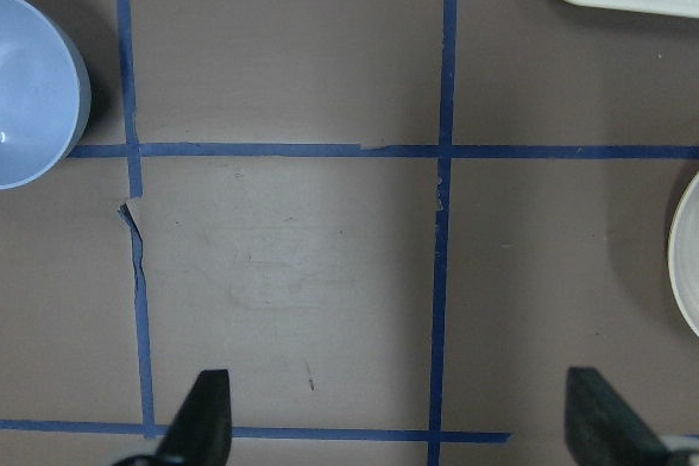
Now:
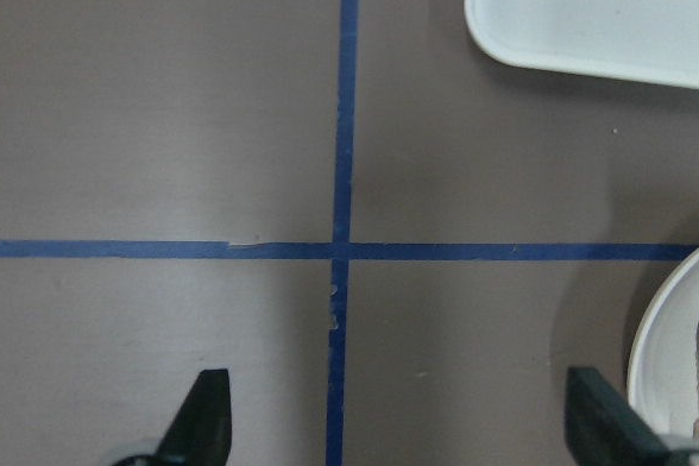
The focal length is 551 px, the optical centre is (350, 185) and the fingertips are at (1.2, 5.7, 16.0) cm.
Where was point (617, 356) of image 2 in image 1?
[659, 234]
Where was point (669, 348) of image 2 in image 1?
out of view
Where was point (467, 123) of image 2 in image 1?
[543, 51]
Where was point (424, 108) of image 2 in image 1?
[510, 41]
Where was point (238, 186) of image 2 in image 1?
[367, 101]
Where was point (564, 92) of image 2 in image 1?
[619, 25]
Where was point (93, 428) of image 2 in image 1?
[262, 282]
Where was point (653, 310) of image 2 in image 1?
[684, 200]
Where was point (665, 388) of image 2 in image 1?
[698, 260]
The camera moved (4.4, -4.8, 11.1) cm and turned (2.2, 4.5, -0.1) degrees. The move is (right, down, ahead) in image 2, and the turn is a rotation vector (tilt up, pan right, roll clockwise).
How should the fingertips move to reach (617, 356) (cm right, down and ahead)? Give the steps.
In image 1: (659, 234)
Lens distortion: small
Corrected for the turn = (659, 234) rotated by (-2.2, -4.5, 0.1) degrees = (605, 254)
Parallax in y = 254 − 356 = -102 px
Pixels from centre = 254 − 185 = 69 px
Depth = (focal length × move down − pixels from centre × move ahead) / parallax = (551 × (-4.8) − 69 × 11.1) / (-102) = (-2644.8 − 765.9) / (-102) = -3410.7 / (-102) = 33.4 cm
Right of the camera = (x − centre x) × depth / focal length = (617 − 350) × 33.4 / 551 = 16.2 cm
Down from the camera = (y − centre y) × depth / focal length = (356 − 185) × 33.4 / 551 = 10.4 cm
From the fingertips = (right, down, depth) − fingertips = (16.2, 10.4, 33.4) − (1.2, 5.7, 16.0) = (15.0, 4.7, 17.4) cm
Between the fingers? no
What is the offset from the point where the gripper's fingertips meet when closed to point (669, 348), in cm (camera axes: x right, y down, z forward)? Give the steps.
In image 1: out of view, so can't triangulate
Depth ≈ 32.3 cm
Right of the camera = (x − centre x) × depth / focal length = (669 − 350) × 32.3 / 551 = 18.7 cm
Down from the camera = (y − centre y) × depth / focal length = (348 − 185) × 32.3 / 551 = 9.6 cm
From the fingertips = (right, down, depth) − fingertips = (18.7, 9.6, 32.3) − (1.2, 5.7, 16.0) = (17.5, 3.9, 16.3) cm
Between the fingers? no
